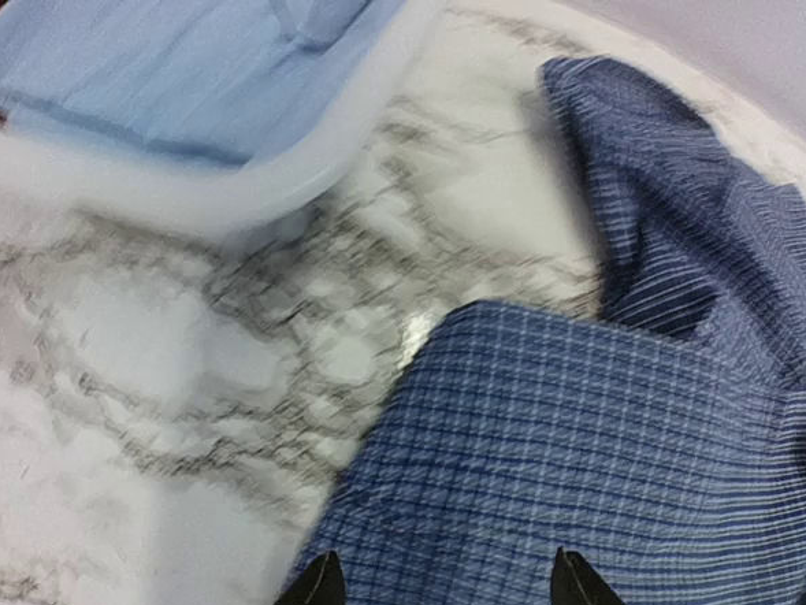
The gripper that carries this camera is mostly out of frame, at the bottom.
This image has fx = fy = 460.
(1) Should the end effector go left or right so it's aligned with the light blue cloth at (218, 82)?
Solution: Left.
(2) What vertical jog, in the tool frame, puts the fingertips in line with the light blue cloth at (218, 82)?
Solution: Up: 119 mm.
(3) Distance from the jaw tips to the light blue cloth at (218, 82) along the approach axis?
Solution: About 130 mm.
